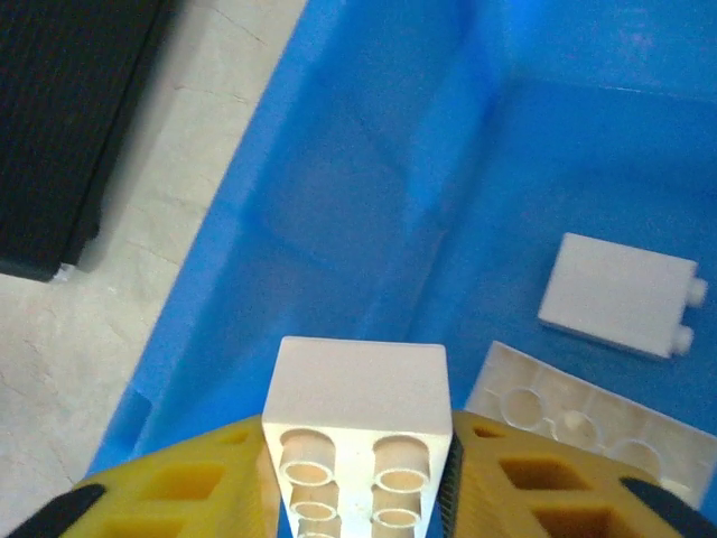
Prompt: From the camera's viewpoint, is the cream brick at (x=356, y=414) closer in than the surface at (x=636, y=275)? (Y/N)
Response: Y

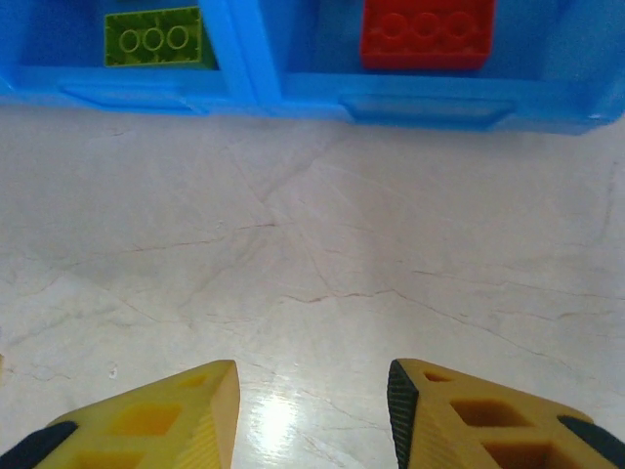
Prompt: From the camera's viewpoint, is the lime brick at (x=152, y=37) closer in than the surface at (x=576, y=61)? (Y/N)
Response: N

